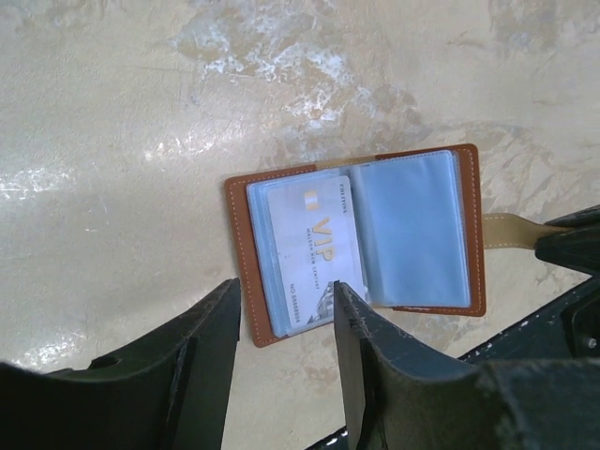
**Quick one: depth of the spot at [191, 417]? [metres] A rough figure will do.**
0.08 metres

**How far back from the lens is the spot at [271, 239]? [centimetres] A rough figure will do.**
21 centimetres

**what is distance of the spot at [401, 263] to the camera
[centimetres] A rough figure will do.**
23 centimetres

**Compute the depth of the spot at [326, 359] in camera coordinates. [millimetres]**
248 millimetres

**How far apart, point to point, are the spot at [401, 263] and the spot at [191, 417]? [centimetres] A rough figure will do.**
17 centimetres

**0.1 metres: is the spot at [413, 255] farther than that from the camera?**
yes

